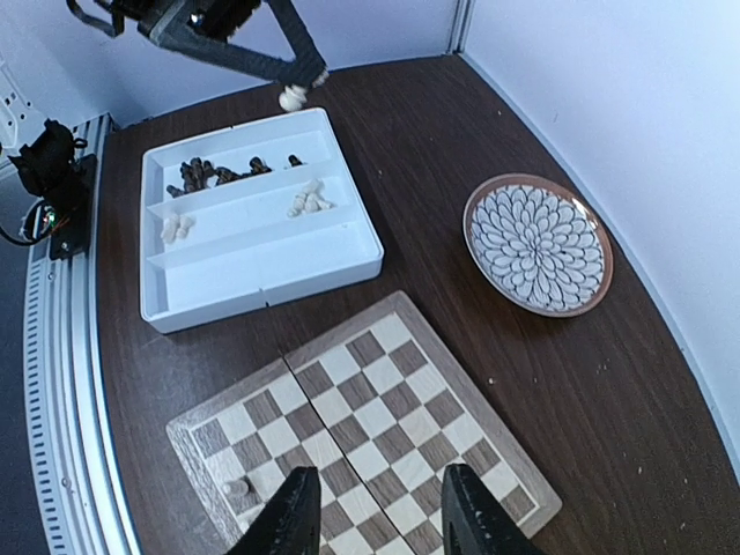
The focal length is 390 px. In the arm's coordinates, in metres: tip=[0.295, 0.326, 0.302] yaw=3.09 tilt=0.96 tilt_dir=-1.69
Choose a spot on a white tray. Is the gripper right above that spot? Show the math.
White tray: at (248, 257)
Where the gripper would land: (357, 486)
Error right in the image ≈ -0.129 m
Error up in the image ≈ 0.250 m
Image right, in the arm's axes = (cos(yaw), sin(yaw)) = (cos(3.09), sin(3.09)) = (-0.999, 0.052)
Image up, in the arm's axes = (-sin(yaw), cos(yaw)) = (-0.052, -0.999)
Move = error right * image right + error up * image up = -0.129 * (-0.999, 0.052) + 0.250 * (-0.052, -0.999) = (0.116, -0.256) m
Target = tip + move = (0.295, 0.326) + (0.116, -0.256) = (0.411, 0.070) m
Distance to move = sqrt(0.116^2 + (-0.256)^2) = 0.281 m
Lined up (within 0.02 m)? 0.281 >= 0.02, so no
